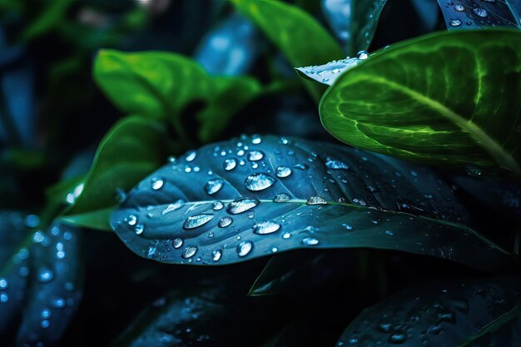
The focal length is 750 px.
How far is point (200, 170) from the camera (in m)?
0.188
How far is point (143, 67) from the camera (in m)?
0.231
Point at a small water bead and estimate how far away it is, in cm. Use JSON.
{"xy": [241, 205], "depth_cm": 17.7}
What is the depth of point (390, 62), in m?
0.149
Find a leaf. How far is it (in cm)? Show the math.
Pixel: (294, 222)
Endpoints: (124, 202), (507, 255)
Size in pixels = √((507 - 124)² + (255 - 202)²) = 387 px
Real size ≈ 9.2 cm
Depth = focal length · real size / size in pixels = 750 · 9.2 / 387 = 17.8 cm
